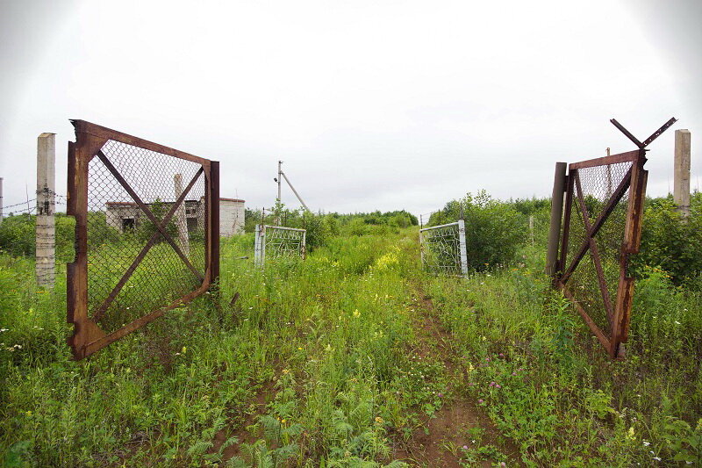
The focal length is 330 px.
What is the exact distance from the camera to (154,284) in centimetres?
359

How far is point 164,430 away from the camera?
2.58 meters

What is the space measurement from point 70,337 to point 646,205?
1270cm

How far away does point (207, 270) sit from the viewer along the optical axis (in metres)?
4.43

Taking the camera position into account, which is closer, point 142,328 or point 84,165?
point 84,165

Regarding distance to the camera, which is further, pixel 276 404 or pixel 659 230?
pixel 659 230

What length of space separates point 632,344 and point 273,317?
4.36 meters

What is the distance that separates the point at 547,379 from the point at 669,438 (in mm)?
1043

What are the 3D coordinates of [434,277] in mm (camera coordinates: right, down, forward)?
(1852, 950, 7246)

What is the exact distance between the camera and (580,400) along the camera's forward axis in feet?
9.58

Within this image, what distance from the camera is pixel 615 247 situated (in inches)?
141

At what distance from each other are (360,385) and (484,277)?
16.7 ft

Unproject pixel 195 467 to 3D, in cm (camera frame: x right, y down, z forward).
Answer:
(-104, 156, 220)

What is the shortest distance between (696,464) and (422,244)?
23.8 feet

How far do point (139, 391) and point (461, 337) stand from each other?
135 inches

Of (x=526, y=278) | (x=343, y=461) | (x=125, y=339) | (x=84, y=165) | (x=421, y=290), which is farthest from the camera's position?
(x=421, y=290)

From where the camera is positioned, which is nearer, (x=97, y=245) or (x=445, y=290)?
(x=97, y=245)

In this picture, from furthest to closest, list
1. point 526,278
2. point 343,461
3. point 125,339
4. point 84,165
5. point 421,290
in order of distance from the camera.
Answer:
point 421,290 > point 526,278 > point 125,339 > point 84,165 > point 343,461

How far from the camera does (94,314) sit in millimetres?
2732

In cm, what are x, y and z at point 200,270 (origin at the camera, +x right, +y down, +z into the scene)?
(-202, 48, 441)

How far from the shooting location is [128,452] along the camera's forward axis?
2.34 m

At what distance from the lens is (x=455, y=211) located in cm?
927

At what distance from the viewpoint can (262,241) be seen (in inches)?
292
